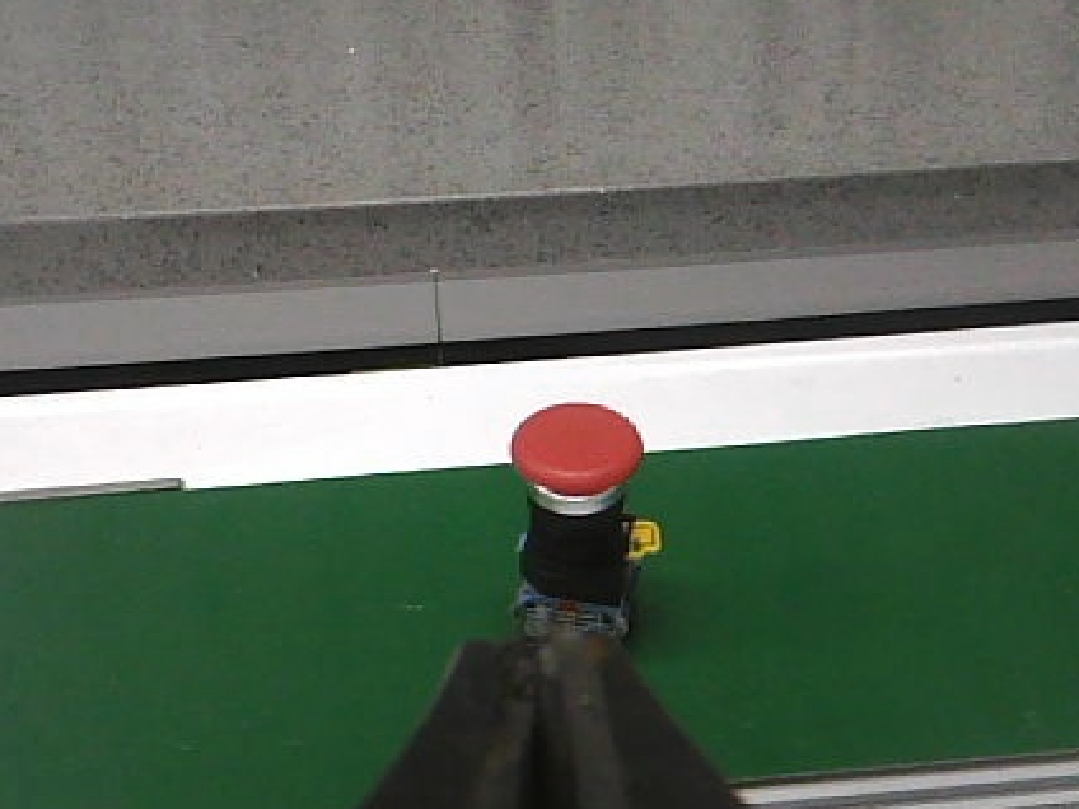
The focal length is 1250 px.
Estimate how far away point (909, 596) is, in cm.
40.5
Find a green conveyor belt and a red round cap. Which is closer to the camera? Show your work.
Green conveyor belt: at (161, 662), depth ≈ 39.2 cm
Red round cap: at (573, 446), depth ≈ 35.4 cm
Comparison: 35.4 < 39.2
Closer to the camera: red round cap
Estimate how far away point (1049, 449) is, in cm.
46.1
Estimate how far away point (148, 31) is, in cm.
74.6
